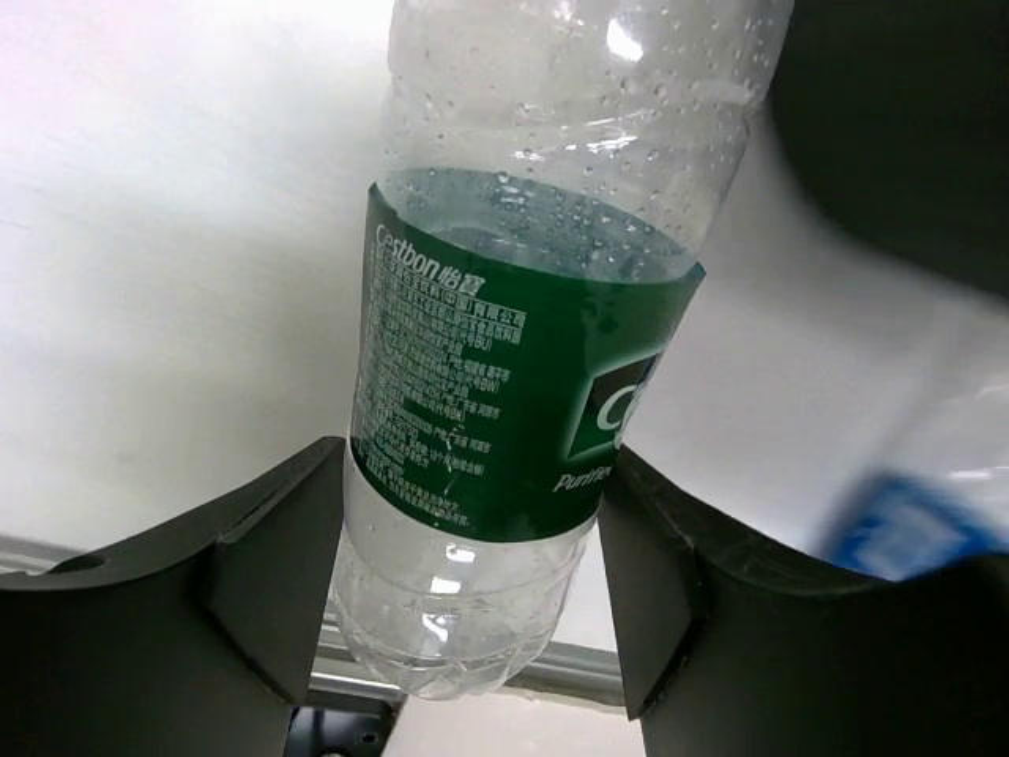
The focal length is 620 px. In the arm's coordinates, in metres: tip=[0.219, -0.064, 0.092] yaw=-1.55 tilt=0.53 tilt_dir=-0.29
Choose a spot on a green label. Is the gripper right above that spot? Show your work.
Green label: at (502, 374)
Going straight down, the gripper lands at: (470, 454)
Error right in the picture ≈ 0.000 m
Error up in the picture ≈ 0.035 m
Picture right, in the arm's axes = (cos(yaw), sin(yaw)) = (cos(-1.55), sin(-1.55)) = (0.021, -1.000)
Picture up, in the arm's axes = (-sin(yaw), cos(yaw)) = (1.000, 0.021)
Move = error right × picture right + error up × picture up = 0.000 × (0.021, -1.000) + 0.035 × (1.000, 0.021) = (0.035, 0.001) m
New position = tip + move = (0.219, -0.064) + (0.035, 0.001) = (0.254, -0.063) m
Distance to move = √(0.035² + 0.001²) = 0.035 m
Lined up (within 0.02 m)? 0.035 ≥ 0.02, so no
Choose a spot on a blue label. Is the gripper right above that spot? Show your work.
Blue label: at (908, 527)
Going straight down, the gripper lands at: (470, 454)
Error right in the picture ≈ 0.197 m
Error up in the picture ≈ -0.084 m
Picture right, in the arm's axes = (cos(yaw), sin(yaw)) = (cos(-1.55), sin(-1.55)) = (0.021, -1.000)
Picture up, in the arm's axes = (-sin(yaw), cos(yaw)) = (1.000, 0.021)
Move = error right × picture right + error up × picture up = 0.197 × (0.021, -1.000) + (-0.084) × (1.000, 0.021) = (-0.080, -0.199) m
New position = tip + move = (0.219, -0.064) + (-0.080, -0.199) = (0.139, -0.263) m
Distance to move = √((-0.080)² + (-0.199)²) = 0.214 m
Lined up (within 0.02 m)? 0.214 ≥ 0.02, so no
